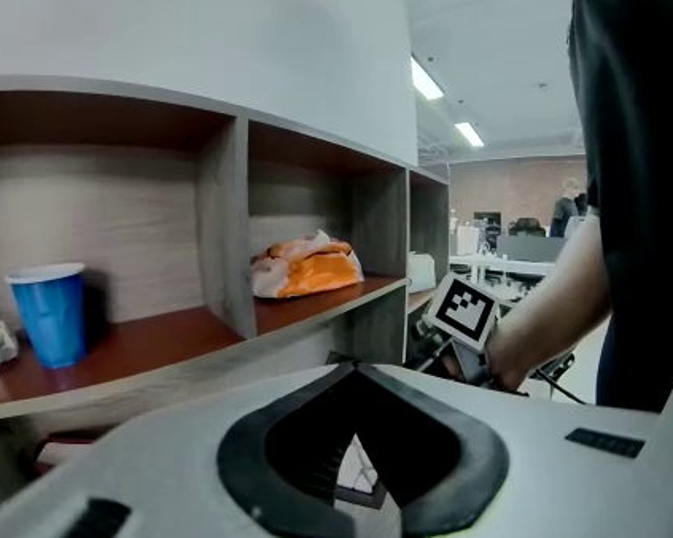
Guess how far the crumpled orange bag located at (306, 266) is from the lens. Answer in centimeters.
The crumpled orange bag located at (306, 266) sits about 35.7 cm away.

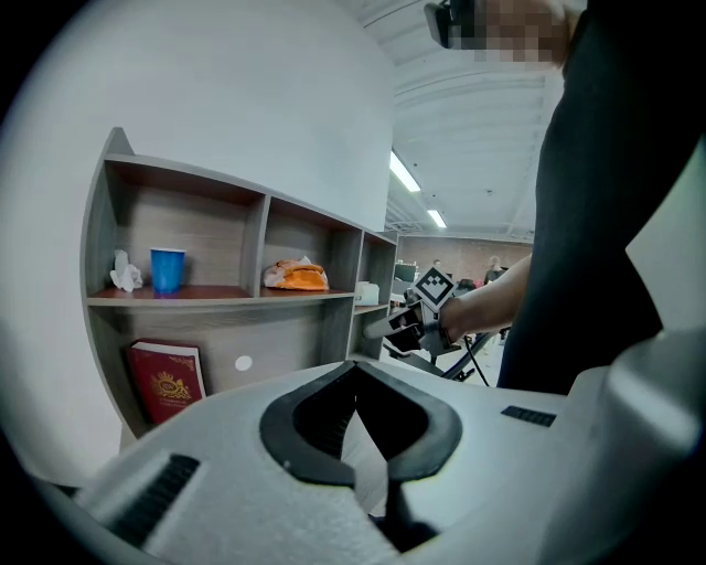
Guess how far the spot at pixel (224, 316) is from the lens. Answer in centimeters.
The spot at pixel (224, 316) sits about 36.2 cm away.

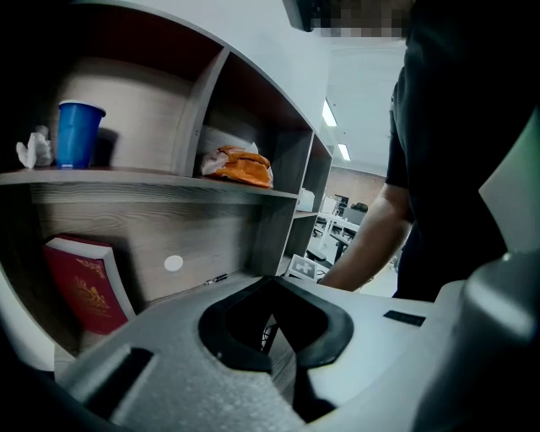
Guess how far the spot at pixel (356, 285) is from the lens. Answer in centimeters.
The spot at pixel (356, 285) sits about 20.9 cm away.

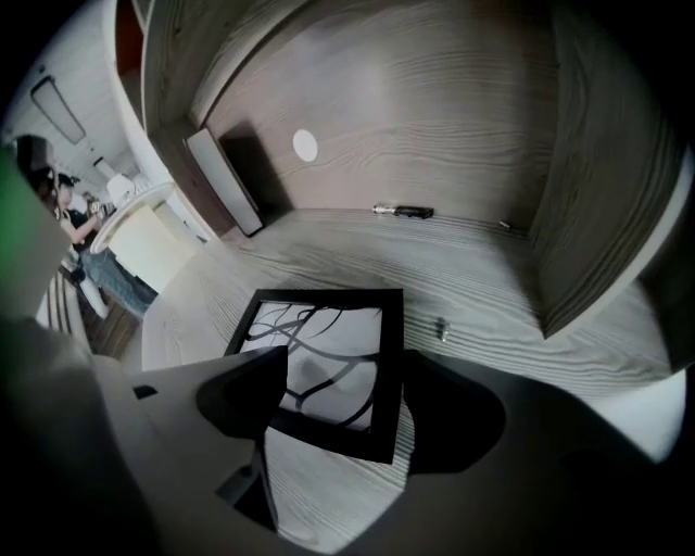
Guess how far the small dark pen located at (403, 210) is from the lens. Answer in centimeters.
The small dark pen located at (403, 210) sits about 20.3 cm away.

